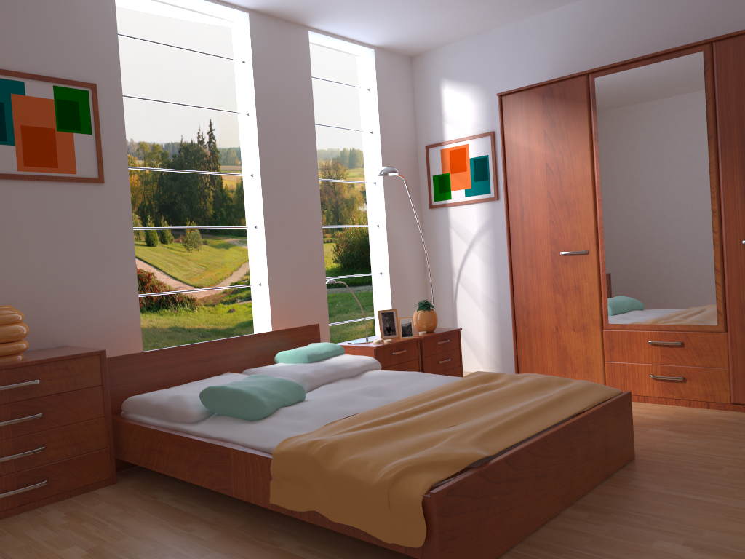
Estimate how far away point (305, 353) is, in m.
3.700
